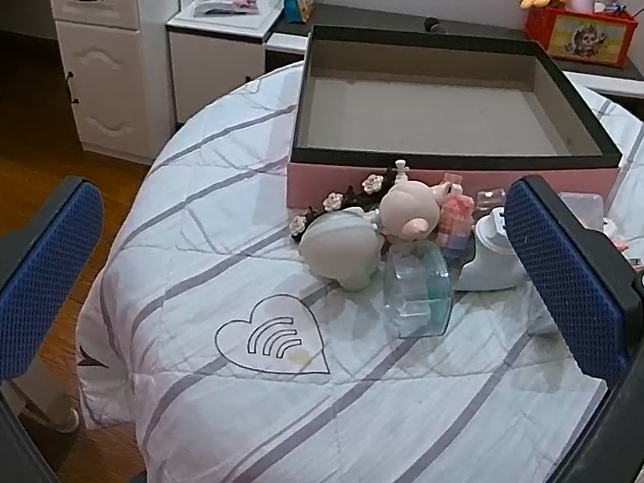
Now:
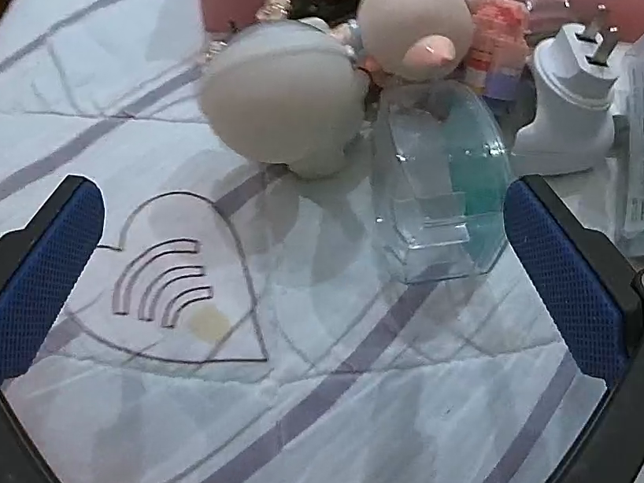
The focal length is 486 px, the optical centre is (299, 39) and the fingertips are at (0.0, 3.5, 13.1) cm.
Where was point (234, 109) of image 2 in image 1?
[317, 254]
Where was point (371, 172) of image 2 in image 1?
[383, 287]
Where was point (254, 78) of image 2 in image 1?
[328, 240]
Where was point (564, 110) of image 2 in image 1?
[490, 255]
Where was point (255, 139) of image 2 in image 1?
[325, 269]
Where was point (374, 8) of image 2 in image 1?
[388, 204]
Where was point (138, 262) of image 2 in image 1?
[261, 328]
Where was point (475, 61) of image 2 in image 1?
[442, 229]
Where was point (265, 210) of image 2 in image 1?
[328, 304]
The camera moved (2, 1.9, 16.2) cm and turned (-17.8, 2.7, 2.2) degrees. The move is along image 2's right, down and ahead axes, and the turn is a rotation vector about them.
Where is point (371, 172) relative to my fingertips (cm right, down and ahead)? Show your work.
In image 1: (383, 287)
Lens distortion: too large to triangulate
Depth: about 16.9 cm
Right of the camera: about 2.6 cm
Down from the camera: about 4.8 cm
Offset = (right, down, depth) - fingertips = (2.6, 4.8, 16.9) - (0.0, 3.5, 13.1) = (2.6, 1.3, 3.8) cm
Between the fingers? no
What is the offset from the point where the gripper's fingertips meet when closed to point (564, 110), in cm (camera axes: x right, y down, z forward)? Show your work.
In image 1: (490, 255)
Lens distortion: too large to triangulate
Depth: about 15.6 cm
Right of the camera: about 9.6 cm
Down from the camera: about 2.6 cm
Offset = (right, down, depth) - fingertips = (9.6, 2.6, 15.6) - (0.0, 3.5, 13.1) = (9.6, -0.9, 2.5) cm
Between the fingers? no
